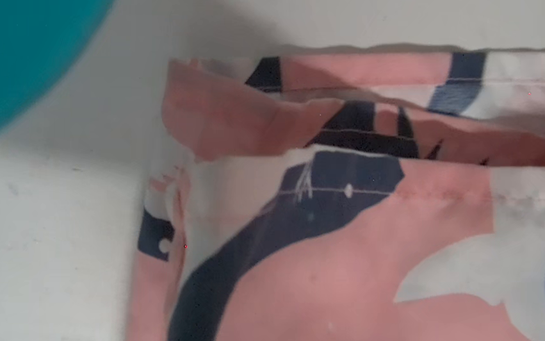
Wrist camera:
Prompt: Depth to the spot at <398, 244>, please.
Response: 16.1 cm

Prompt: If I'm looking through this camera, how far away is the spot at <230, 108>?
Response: 14.1 cm

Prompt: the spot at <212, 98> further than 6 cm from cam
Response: yes

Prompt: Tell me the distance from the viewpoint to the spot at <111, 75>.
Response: 13.2 cm

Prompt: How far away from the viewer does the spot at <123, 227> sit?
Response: 14.0 cm

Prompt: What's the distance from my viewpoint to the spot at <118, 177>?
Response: 13.7 cm

